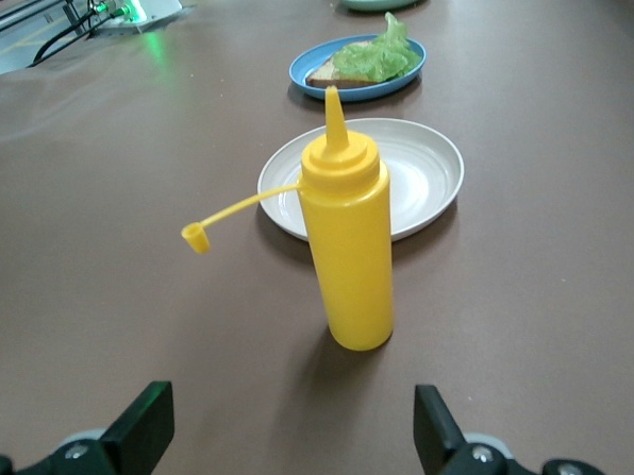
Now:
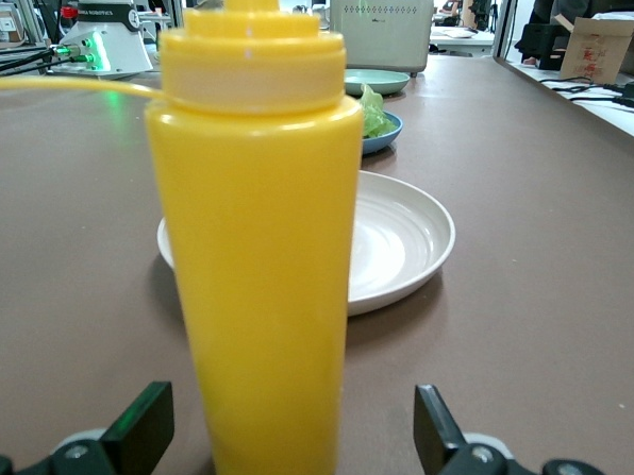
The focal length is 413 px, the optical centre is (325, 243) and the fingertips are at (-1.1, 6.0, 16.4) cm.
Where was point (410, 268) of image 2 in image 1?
[432, 199]
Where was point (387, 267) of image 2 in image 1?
[418, 197]
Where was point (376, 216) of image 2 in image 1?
[408, 156]
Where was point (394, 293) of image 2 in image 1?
[422, 224]
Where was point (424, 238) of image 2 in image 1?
[443, 173]
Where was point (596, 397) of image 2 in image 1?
[548, 277]
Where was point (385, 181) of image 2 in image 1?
[414, 127]
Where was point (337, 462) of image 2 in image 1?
[394, 324]
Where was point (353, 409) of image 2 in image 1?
[401, 296]
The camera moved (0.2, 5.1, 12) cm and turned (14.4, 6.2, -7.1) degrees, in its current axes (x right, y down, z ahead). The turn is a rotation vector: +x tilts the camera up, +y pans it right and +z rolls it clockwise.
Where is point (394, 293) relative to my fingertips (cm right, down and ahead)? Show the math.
Same point in image 1: (422, 224)
Lens distortion: small
With the camera's turn undone = (422, 224) rotated by (-14.4, -6.2, 7.1) degrees = (373, 338)
Disparity in y = 338 - 293 = 45 px
Pixels from centre = 338 - 243 = 95 px
Depth = (focal length * move down - pixels from centre * move ahead) / disparity = (413 * 5.1 - 95 * 12) / 45 = (2106.3 - 1140) / 45 = 966.3 / 45 = 21.5 cm
Right of the camera = (x - centre x) * depth / focal length = (394 - 325) * 21.5 / 413 = 3.6 cm
Down from the camera = (y - centre y) * depth / focal length = (293 - 243) * 21.5 / 413 = 2.6 cm
Offset = (right, down, depth) - fingertips = (3.6, 2.6, 21.5) - (-1.1, 6.0, 16.4) = (4.7, -3.4, 5.1) cm
Between the fingers? no
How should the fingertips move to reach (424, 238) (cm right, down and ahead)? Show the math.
Same point in image 1: (443, 173)
Lens distortion: small
With the camera's turn undone = (443, 173) rotated by (-14.4, -6.2, 7.1) degrees = (396, 290)
Disparity in y = 290 - 238 = 52 px
Pixels from centre = 290 - 243 = 47 px
Depth = (focal length * move down - pixels from centre * move ahead) / disparity = (413 * 5.1 - 47 * 12) / 52 = (2106.3 - 564) / 52 = 1542.3 / 52 = 29.7 cm
Right of the camera = (x - centre x) * depth / focal length = (424 - 325) * 29.7 / 413 = 7.1 cm
Down from the camera = (y - centre y) * depth / focal length = (238 - 243) * 29.7 / 413 = -0.4 cm
Offset = (right, down, depth) - fingertips = (7.1, -0.4, 29.7) - (-1.1, 6.0, 16.4) = (8.2, -6.4, 13.3) cm
Between the fingers? no
